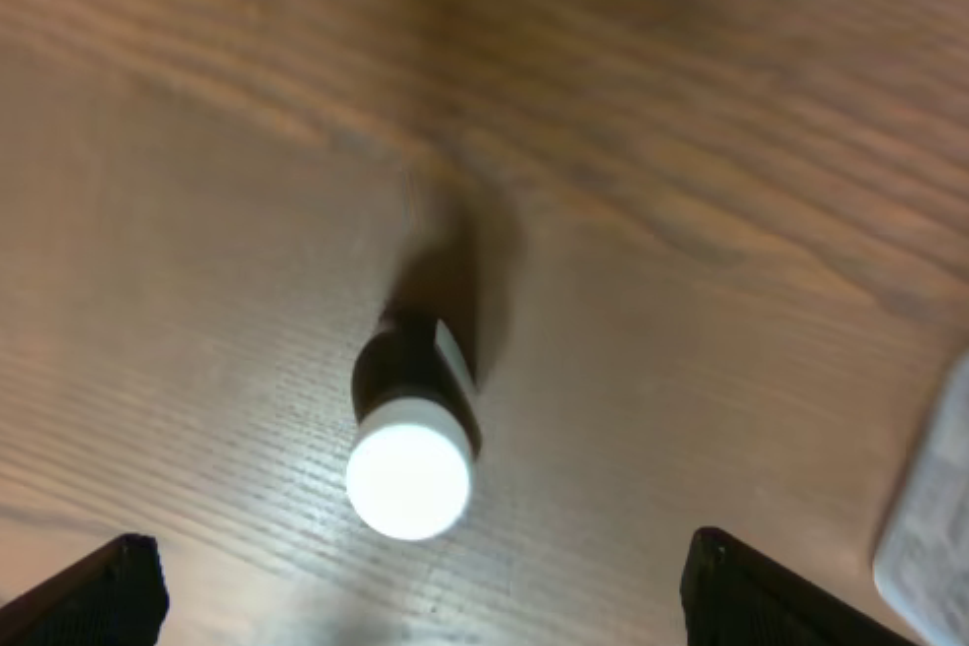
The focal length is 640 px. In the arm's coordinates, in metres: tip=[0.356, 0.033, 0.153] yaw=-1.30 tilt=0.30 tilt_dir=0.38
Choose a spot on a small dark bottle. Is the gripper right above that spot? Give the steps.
Small dark bottle: at (416, 446)
Where the gripper would land: (410, 451)
Offset right in the image ≈ 0.001 m
Offset up in the image ≈ 0.002 m
Image right, in the arm's axes = (cos(yaw), sin(yaw)) = (cos(-1.30), sin(-1.30)) = (0.267, -0.964)
Image up, in the arm's axes = (-sin(yaw), cos(yaw)) = (0.964, 0.267)
Move = offset right * image right + offset up * image up = 0.001 * (0.267, -0.964) + 0.002 * (0.964, 0.267) = (0.002, 0.000) m
Goal = tip + move = (0.356, 0.033) + (0.002, 0.000) = (0.358, 0.033) m
Length of the move = sqrt(0.002^2 + 0.000^2) = 0.002 m
Lined up (within 0.02 m)? 0.002 < 0.02, so yes
